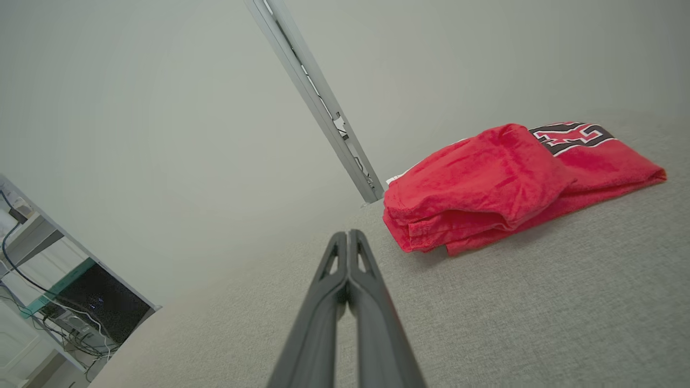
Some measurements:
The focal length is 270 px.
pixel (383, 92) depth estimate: 66.4 centimeters
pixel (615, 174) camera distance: 22.0 centimeters
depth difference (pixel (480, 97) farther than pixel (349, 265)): 56.9 centimeters
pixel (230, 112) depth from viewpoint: 69.6 centimeters
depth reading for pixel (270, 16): 60.5 centimeters
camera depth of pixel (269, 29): 61.5 centimeters
